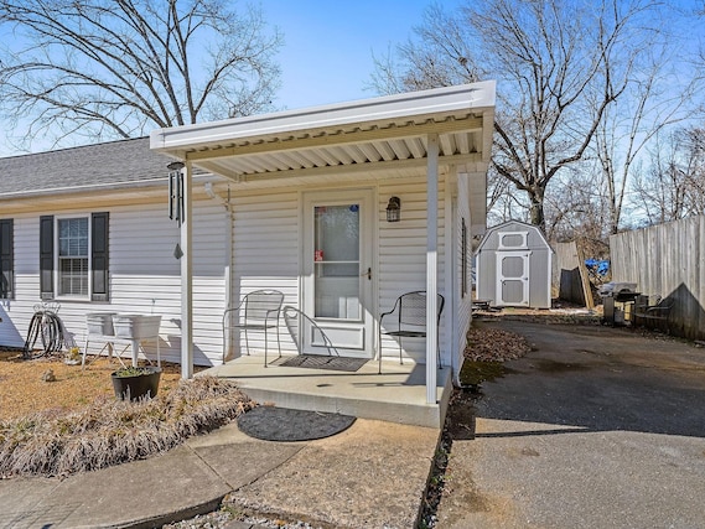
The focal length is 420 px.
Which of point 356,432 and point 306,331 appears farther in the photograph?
point 306,331

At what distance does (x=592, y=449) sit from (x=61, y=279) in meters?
7.09

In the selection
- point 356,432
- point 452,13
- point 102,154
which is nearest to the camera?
point 356,432

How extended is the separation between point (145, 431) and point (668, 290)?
9.43 metres

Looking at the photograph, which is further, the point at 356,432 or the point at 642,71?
the point at 642,71

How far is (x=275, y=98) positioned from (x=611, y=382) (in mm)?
15380

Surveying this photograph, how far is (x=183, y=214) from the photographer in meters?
4.07

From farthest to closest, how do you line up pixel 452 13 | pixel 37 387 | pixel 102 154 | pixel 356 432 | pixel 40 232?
pixel 452 13 > pixel 102 154 > pixel 40 232 > pixel 37 387 > pixel 356 432

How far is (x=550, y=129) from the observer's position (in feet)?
52.5

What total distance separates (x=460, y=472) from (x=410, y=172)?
3.04 metres

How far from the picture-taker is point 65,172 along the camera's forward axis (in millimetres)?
7358

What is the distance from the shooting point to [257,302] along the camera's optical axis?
532 cm

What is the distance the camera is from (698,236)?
740 cm

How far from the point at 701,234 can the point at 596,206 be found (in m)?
13.1

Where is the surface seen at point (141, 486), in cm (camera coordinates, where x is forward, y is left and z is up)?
(246, 124, -130)

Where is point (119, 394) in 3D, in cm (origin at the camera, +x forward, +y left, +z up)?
(383, 213, -119)

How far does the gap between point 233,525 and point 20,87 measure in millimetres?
16881

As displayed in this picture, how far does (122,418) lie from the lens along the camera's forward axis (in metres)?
3.18

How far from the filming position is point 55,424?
3031 mm

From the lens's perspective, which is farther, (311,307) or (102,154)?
(102,154)

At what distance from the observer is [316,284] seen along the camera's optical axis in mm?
5100

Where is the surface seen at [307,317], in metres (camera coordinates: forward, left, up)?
(5.12, 0.54, -0.65)

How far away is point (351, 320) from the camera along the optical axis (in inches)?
195
